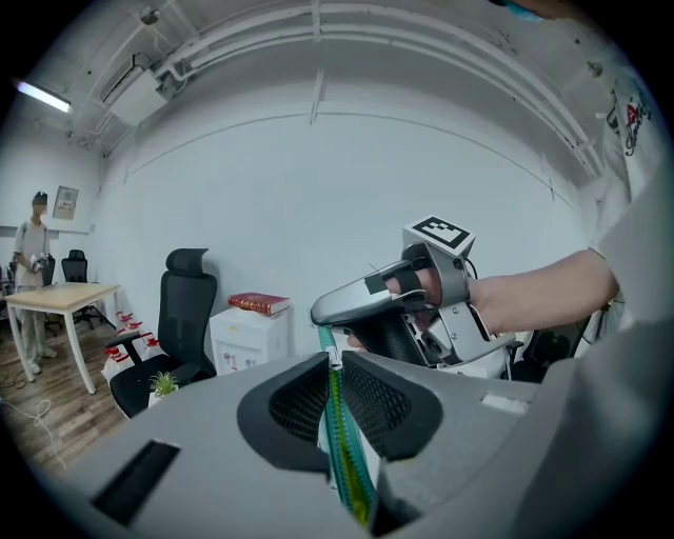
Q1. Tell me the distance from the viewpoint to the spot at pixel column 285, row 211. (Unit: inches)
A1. around 34.8 inches

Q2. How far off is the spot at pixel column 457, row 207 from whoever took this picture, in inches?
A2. around 33.4 inches

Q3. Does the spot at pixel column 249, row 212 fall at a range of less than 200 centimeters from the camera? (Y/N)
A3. Y

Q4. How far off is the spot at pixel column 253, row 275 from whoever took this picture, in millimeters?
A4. around 904 millimeters

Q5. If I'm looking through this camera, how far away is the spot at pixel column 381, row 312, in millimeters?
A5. around 149 millimeters

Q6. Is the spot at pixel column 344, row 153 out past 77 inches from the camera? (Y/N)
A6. N

